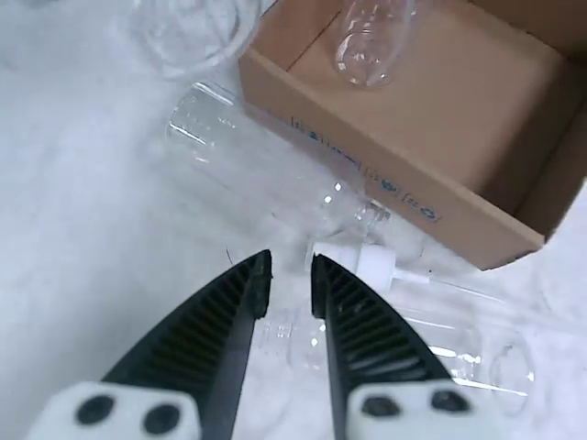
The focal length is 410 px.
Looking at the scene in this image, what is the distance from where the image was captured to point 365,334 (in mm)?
98

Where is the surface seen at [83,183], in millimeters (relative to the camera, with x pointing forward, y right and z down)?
(226, -119, -20)

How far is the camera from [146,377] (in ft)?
0.275

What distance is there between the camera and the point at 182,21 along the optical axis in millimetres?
263

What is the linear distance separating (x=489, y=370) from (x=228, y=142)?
181mm

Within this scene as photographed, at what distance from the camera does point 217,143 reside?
0.777 feet

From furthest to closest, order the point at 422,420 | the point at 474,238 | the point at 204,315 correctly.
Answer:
the point at 474,238, the point at 204,315, the point at 422,420

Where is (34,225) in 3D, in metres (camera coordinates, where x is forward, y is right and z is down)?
(0.217, -0.140, 0.003)

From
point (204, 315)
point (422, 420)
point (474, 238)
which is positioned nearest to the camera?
point (422, 420)

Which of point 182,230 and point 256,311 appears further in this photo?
point 182,230

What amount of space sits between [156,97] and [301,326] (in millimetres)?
157

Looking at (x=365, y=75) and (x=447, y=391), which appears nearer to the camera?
(x=447, y=391)

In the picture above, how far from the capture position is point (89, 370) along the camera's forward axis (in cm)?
19.6

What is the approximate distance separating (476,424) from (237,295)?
66 millimetres

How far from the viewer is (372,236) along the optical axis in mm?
222

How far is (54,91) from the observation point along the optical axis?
0.244m

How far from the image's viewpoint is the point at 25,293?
0.207 m

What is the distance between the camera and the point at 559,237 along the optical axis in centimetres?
22.4

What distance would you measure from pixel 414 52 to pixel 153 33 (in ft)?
0.530

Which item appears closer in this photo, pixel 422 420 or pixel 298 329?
pixel 422 420

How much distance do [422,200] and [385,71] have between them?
0.098 meters

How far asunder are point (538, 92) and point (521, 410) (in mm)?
175

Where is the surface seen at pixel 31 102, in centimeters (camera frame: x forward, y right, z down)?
(24.2, -15.7, -6.9)
